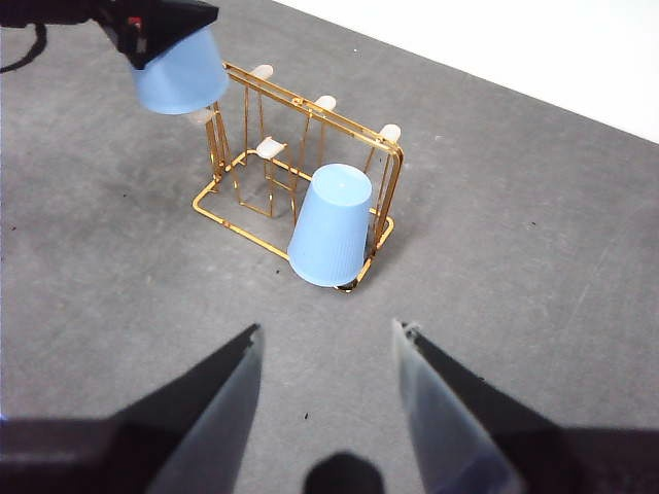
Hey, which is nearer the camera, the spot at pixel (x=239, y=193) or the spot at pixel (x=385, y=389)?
The spot at pixel (x=385, y=389) sits closer.
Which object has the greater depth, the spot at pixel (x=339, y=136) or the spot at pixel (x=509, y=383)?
The spot at pixel (x=339, y=136) is further away.
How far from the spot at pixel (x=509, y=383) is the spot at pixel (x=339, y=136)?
roughly 39.7 cm
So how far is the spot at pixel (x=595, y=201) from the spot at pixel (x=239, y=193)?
They're about 48.9 cm apart.
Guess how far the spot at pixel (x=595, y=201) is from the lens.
The depth is 65.1 cm.
